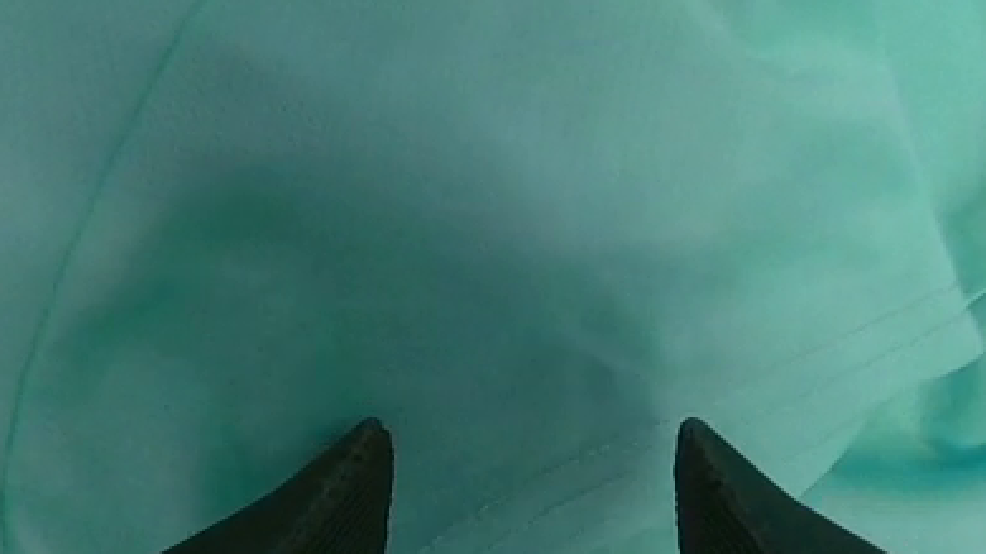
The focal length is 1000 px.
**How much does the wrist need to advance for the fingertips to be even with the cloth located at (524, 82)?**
0.034 metres

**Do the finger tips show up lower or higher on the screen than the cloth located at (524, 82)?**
lower

